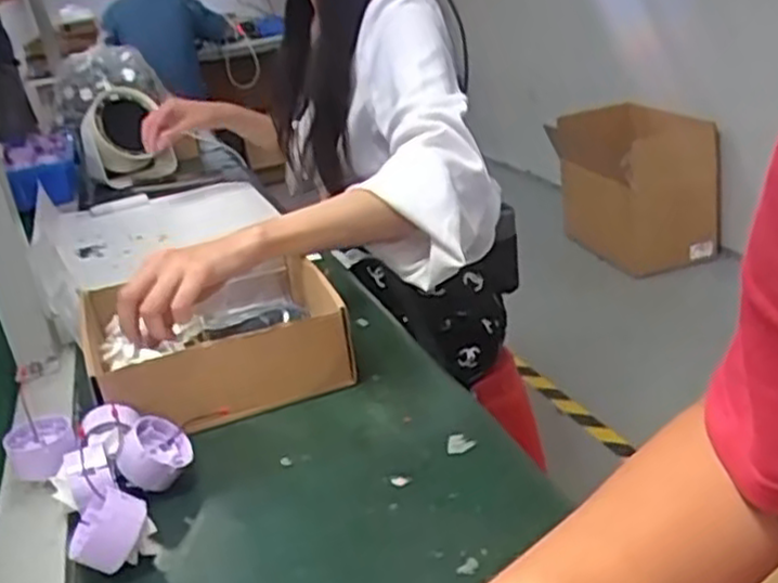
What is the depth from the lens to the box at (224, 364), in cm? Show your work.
Opposite edges: (85, 366), (350, 325)
True size across the view ≈ 24.1 cm
Size in pixels = √((350 − 85)² + (366 − 325)²) = 268 px
Focal length ≈ 810 px
Distance from the camera = focal length × true size ÷ size in pixels = 810 × 24.1 ÷ 268 = 72.8 cm
